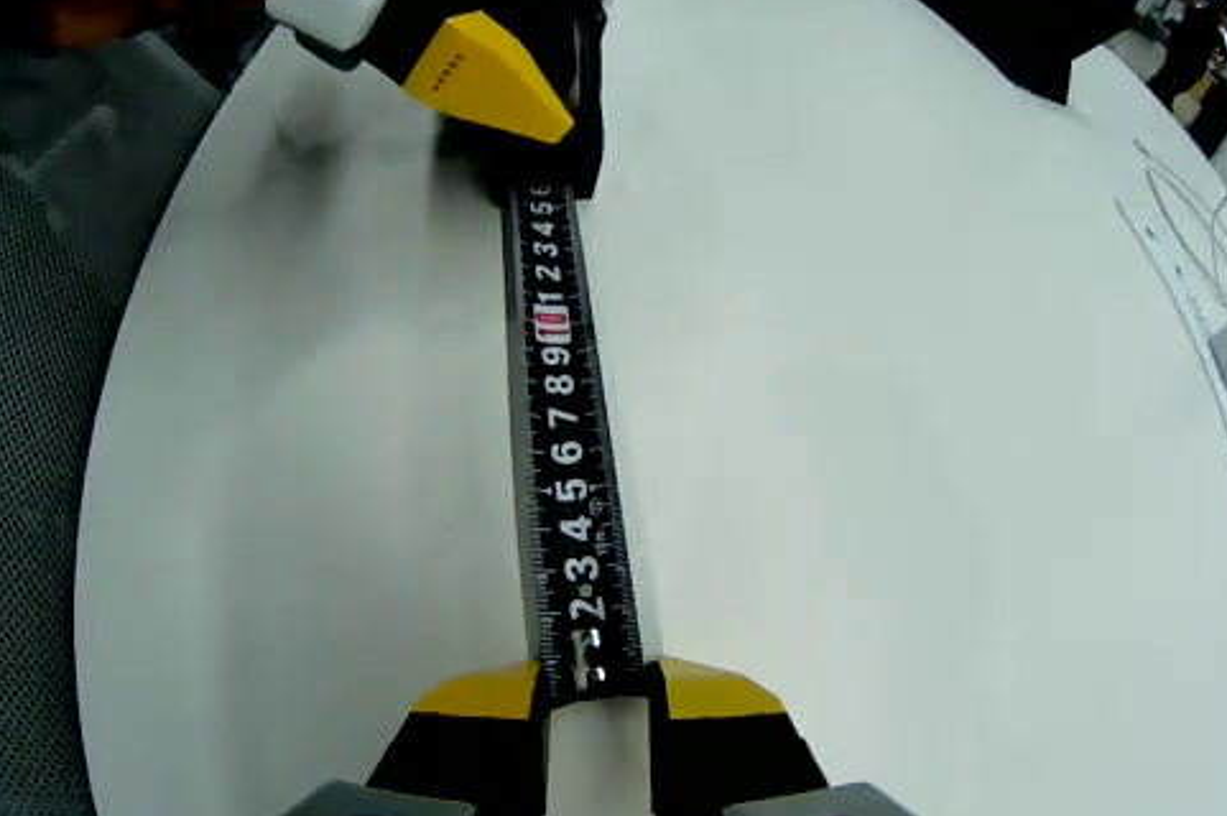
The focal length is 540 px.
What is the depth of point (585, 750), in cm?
11.7
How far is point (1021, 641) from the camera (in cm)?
11.9
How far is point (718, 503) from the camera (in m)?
0.143
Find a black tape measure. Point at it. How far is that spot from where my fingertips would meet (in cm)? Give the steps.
Where the fingertips would meet: at (599, 657), depth ≈ 12.5 cm
Black tape measure: at (575, 554), depth ≈ 12.5 cm
Forward = object depth - fingertip depth = 12.5 - 12.5 = 0.0 cm
Right of the fingertips ≈ -0.6 cm
Down from the fingertips ≈ -2.7 cm
Straight-line distance = sqrt(forward^2 + right^2 + down^2) = sqrt(0.0^2 + (-0.6)^2 + (-2.7)^2) = 2.8 cm
